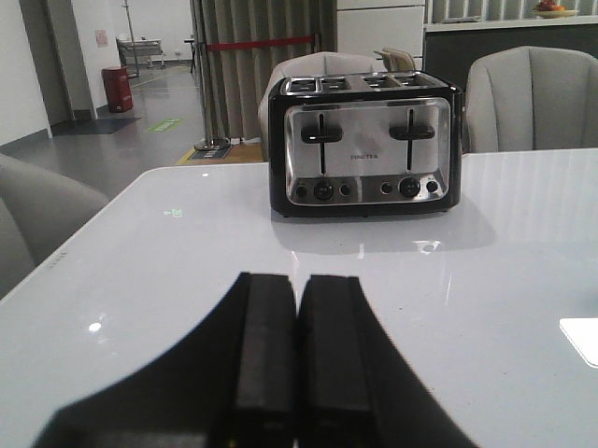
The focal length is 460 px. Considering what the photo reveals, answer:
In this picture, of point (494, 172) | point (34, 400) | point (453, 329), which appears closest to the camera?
point (34, 400)

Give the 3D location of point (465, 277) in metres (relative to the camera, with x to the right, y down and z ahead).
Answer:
(0.176, 0.079, 0.487)

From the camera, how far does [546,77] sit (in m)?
1.359

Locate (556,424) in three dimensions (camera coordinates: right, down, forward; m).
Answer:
(0.172, 0.148, 0.309)

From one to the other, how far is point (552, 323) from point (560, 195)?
1.149 ft

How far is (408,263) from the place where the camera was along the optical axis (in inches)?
20.50

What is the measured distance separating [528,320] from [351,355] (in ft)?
1.282

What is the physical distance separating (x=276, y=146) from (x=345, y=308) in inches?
20.55

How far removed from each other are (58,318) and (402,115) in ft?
1.480

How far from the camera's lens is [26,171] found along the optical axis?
0.690m

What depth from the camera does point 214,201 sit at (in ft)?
2.424

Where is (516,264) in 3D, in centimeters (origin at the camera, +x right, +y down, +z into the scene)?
(23.8, 6.8, 50.7)

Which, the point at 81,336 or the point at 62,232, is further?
the point at 62,232

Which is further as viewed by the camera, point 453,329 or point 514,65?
point 514,65

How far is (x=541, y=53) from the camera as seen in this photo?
137.1 centimetres

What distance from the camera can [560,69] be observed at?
134.6 centimetres

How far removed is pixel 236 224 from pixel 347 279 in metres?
0.542

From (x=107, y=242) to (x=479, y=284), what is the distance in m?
0.464

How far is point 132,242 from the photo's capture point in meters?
0.612

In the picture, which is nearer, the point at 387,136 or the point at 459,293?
the point at 459,293

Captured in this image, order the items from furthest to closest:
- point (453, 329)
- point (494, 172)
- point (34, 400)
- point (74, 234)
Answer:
point (494, 172), point (74, 234), point (453, 329), point (34, 400)

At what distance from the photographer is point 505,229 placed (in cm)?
59.2

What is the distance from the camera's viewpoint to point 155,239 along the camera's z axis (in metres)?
0.614
